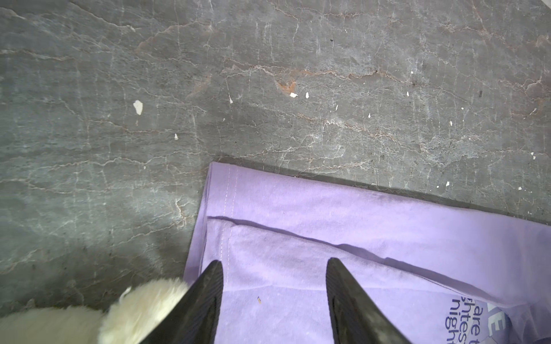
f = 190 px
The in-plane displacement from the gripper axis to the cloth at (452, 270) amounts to 21.4 cm to the right and 12.3 cm down.
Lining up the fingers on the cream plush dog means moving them 12.1 cm to the left and 4.7 cm down.
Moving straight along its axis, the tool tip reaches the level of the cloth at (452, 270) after 8.9 cm.
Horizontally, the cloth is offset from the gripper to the right.
